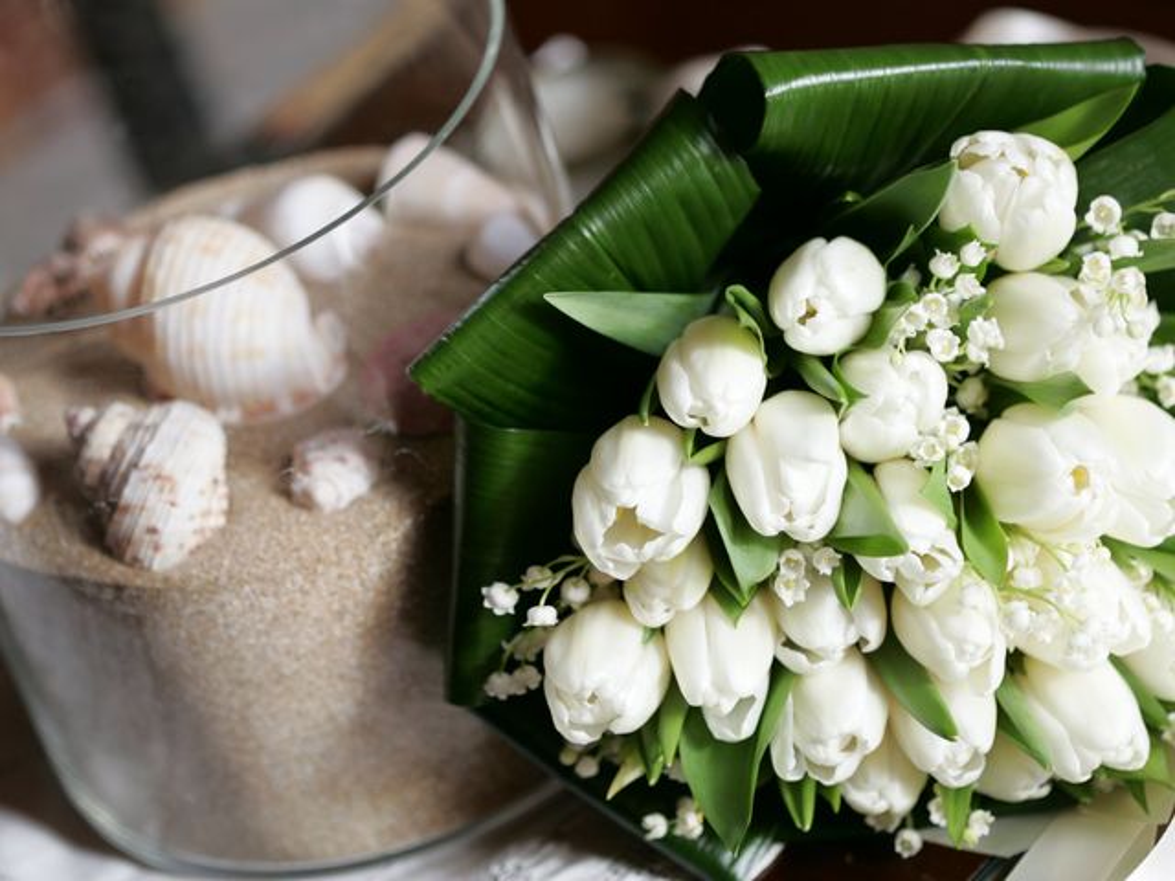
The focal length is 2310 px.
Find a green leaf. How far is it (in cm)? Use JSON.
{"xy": [731, 764], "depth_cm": 72.6}
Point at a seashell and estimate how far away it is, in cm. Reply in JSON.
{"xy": [223, 323], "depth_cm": 73.3}
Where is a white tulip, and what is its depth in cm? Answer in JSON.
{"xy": [637, 498], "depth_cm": 66.4}
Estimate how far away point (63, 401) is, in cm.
74.4
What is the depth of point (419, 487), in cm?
74.7
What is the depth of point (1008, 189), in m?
0.671
